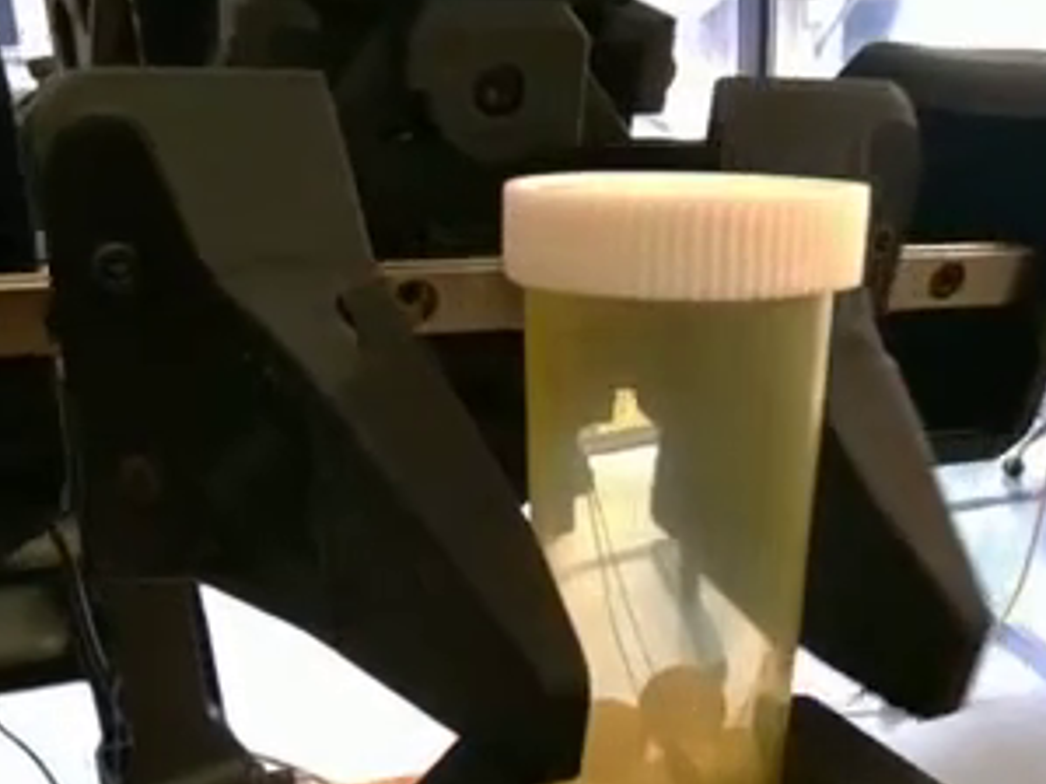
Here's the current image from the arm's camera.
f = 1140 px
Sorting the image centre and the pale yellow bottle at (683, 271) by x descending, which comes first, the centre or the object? the object
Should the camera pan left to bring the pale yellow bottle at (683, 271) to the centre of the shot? no
